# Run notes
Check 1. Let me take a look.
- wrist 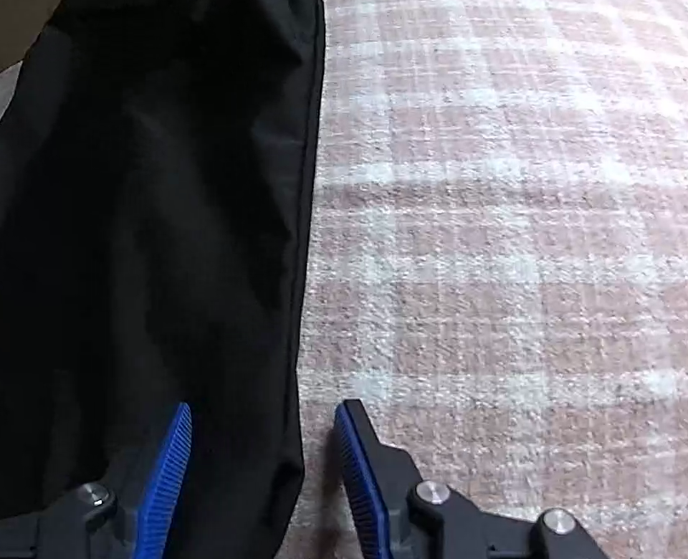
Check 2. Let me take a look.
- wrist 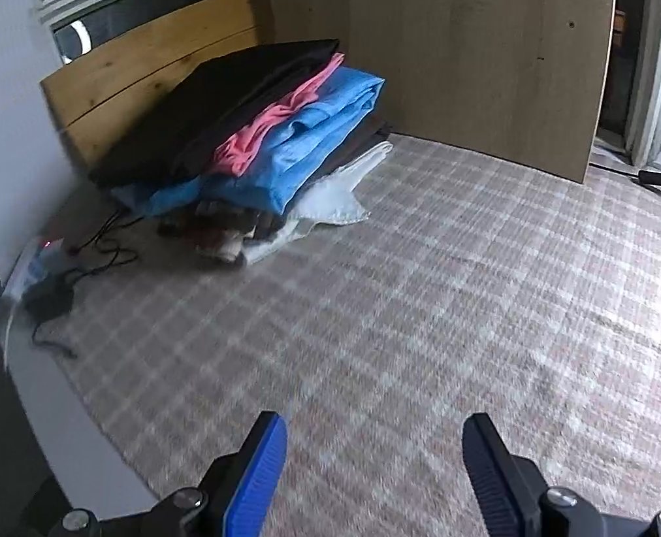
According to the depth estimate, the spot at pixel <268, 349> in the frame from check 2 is 35.4cm from the camera.
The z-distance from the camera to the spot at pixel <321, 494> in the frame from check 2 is 25.1cm.
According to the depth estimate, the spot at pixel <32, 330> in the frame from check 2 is 45.5cm from the camera.
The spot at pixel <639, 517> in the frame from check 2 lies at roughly 17.9cm from the camera.
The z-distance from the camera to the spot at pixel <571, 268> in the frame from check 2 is 35.6cm.
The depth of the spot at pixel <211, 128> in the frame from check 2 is 34.6cm.
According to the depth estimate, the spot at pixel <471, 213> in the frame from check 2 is 44.2cm from the camera.
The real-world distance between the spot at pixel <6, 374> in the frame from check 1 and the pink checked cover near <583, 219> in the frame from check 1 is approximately 22.6cm.
